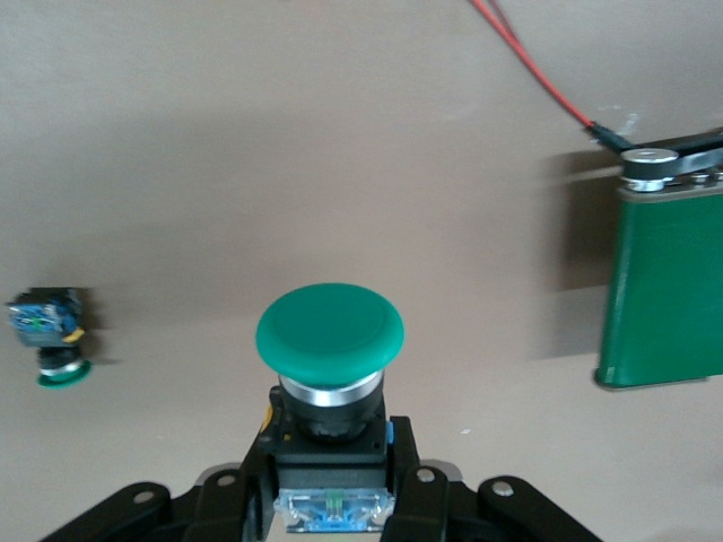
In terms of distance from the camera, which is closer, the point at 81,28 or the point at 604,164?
the point at 81,28

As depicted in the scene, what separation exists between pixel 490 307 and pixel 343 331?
292mm

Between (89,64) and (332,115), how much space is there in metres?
0.158

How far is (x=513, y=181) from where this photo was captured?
1.069 feet

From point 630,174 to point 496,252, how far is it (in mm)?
113

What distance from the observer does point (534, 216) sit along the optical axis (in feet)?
1.114

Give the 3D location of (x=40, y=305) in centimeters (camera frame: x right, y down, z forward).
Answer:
(-24.5, 2.2, 32.7)

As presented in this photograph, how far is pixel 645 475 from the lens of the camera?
48.7 cm

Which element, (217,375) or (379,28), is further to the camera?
(217,375)

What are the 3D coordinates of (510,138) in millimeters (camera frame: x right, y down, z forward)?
(103, -98, 311)

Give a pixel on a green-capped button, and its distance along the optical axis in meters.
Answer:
(330,335), 0.107 meters

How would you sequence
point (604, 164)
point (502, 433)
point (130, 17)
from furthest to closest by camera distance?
point (502, 433), point (604, 164), point (130, 17)

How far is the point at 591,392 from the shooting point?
0.427 metres

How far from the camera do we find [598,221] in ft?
1.127

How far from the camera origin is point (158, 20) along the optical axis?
0.269m

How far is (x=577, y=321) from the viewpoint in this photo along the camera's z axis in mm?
387

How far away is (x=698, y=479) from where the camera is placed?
49.4 cm

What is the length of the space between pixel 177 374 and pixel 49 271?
5.24 inches
